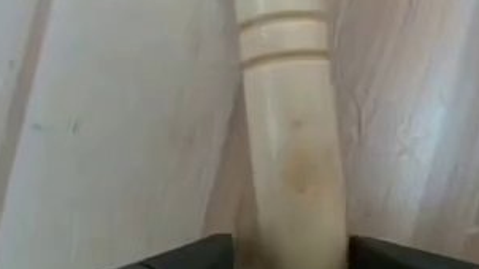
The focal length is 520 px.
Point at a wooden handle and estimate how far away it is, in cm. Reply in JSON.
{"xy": [295, 152], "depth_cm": 9.1}
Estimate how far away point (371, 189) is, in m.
0.105
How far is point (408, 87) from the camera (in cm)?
10.3
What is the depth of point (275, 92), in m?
0.092
